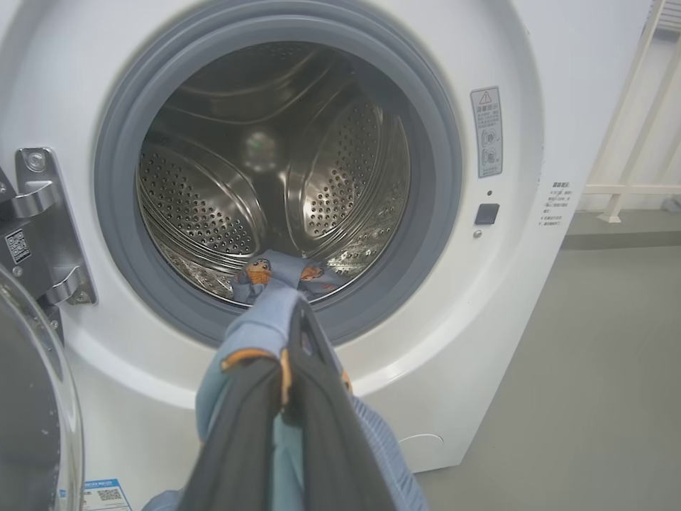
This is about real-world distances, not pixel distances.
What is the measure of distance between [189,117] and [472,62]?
44.8 cm

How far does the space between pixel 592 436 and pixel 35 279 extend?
0.904 metres

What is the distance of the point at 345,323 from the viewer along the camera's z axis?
0.401m

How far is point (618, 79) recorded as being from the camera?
1.056 feet

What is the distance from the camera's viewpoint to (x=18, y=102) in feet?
0.697

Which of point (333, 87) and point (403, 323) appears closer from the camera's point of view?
point (403, 323)

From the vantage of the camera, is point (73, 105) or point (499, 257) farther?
point (499, 257)

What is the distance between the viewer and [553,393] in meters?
0.788

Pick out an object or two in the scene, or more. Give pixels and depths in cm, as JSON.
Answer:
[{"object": "steel drum", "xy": [268, 178], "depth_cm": 65.1}]

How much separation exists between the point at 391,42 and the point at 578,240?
4.746 feet

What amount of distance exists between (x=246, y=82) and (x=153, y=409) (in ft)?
1.632

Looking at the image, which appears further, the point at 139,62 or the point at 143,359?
the point at 143,359

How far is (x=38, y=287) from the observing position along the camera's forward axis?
22.7 centimetres

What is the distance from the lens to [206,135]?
0.580 metres

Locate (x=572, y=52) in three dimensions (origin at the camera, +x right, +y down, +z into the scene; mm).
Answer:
(192, -169, 298)

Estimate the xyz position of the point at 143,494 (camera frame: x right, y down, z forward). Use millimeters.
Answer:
(-248, 304, 408)

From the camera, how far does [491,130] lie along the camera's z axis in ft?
1.093

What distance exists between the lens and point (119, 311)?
1.029 ft
